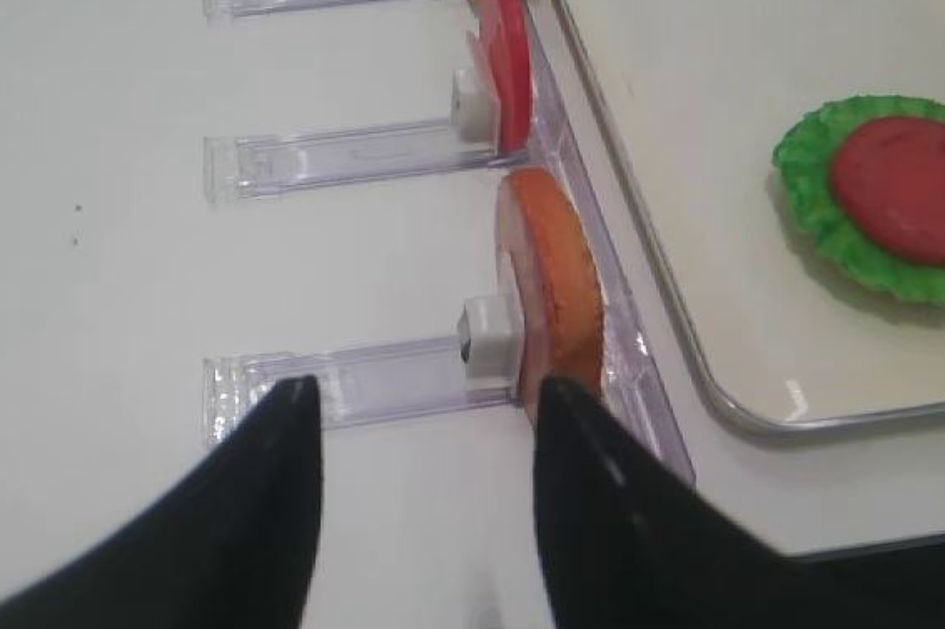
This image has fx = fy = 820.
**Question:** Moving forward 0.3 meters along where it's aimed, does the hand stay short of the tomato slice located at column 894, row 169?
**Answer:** no

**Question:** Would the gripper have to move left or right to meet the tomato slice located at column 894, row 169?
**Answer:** right

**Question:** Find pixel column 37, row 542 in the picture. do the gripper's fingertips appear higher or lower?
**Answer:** higher

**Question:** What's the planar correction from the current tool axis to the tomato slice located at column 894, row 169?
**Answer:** right 0.208 meters, then down 0.041 meters

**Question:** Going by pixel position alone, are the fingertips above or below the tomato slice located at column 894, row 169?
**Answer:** below

